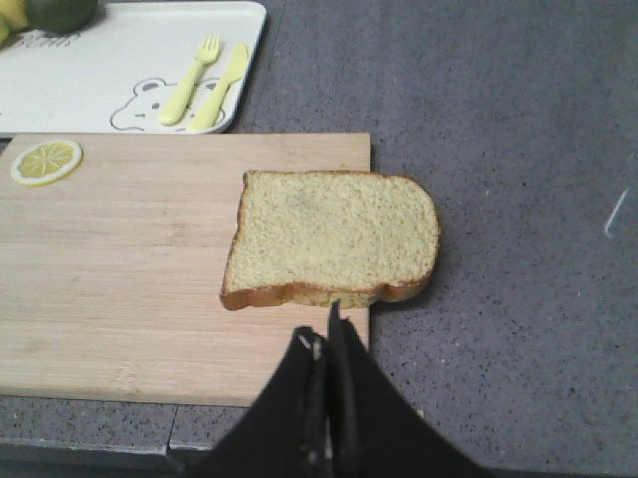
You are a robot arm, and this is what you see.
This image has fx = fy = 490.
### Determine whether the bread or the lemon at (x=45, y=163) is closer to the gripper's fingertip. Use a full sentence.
Between the bread and the lemon at (x=45, y=163), the end effector is closest to the bread.

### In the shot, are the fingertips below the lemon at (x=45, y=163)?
Yes.

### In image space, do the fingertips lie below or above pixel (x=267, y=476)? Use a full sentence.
In the photo, the fingertips are above pixel (x=267, y=476).

